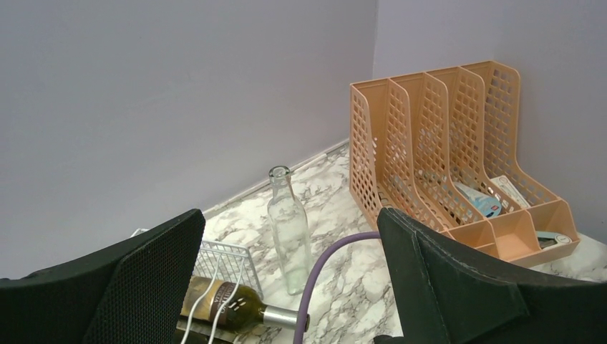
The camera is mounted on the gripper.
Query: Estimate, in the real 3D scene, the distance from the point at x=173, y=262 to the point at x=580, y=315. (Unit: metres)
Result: 0.114
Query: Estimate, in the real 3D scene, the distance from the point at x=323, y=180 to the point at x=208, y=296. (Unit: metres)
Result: 0.433
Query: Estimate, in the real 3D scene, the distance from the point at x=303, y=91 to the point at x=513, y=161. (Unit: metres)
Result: 0.505
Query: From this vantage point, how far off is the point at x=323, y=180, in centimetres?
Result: 82.3
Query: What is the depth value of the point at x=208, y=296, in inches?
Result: 18.9
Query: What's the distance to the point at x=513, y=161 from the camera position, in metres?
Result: 0.657
